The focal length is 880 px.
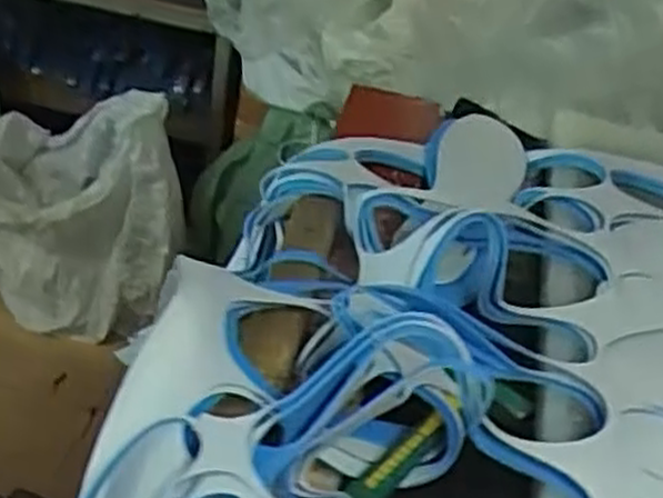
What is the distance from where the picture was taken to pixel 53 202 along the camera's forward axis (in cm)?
176.8

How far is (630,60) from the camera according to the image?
1028 mm

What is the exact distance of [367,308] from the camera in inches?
25.17

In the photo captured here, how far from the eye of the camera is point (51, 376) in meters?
1.828

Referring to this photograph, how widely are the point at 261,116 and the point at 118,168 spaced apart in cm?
29.6

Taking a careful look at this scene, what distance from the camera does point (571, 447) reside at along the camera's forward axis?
0.626 meters

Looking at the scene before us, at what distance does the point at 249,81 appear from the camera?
1694mm

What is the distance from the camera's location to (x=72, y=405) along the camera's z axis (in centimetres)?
181.1

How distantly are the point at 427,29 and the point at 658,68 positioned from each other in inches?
11.96

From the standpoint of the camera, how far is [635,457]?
0.634 m

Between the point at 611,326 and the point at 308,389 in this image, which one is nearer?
the point at 308,389

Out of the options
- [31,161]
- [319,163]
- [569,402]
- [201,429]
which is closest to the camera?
[201,429]

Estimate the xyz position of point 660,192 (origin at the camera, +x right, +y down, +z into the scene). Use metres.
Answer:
(0.334, -0.057, 0.898)

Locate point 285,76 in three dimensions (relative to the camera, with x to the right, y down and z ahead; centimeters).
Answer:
(-8.4, -32.0, 162.4)

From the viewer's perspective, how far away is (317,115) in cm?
162.0

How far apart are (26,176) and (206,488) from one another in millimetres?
1395

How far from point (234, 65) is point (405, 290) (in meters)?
1.101

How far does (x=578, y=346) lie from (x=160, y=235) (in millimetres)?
1145

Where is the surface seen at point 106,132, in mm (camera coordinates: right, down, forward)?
(-430, -221, 1664)

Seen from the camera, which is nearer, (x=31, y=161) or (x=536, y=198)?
(x=536, y=198)

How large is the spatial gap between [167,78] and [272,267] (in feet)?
3.645

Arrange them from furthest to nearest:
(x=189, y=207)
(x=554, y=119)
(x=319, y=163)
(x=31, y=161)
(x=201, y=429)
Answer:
(x=189, y=207) → (x=31, y=161) → (x=554, y=119) → (x=319, y=163) → (x=201, y=429)

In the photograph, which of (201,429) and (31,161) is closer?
(201,429)
